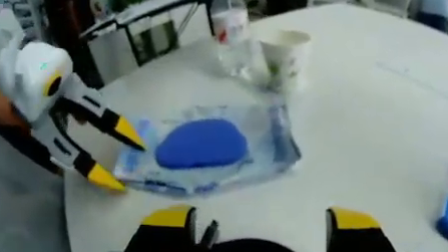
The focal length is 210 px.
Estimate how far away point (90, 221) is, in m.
0.167
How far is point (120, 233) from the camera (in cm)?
16.0
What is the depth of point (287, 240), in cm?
15.4
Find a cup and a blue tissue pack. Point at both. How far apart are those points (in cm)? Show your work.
Cup: at (286, 47), depth ≈ 26.2 cm
Blue tissue pack: at (255, 153), depth ≈ 23.2 cm
Gap across the image ≈ 13.5 cm
Depth gap = 26.2 - 23.2 = 3.0 cm
Distance = √(gap across the image² + depth gap²) = √(13.5² + 3.0²) = 13.8 cm
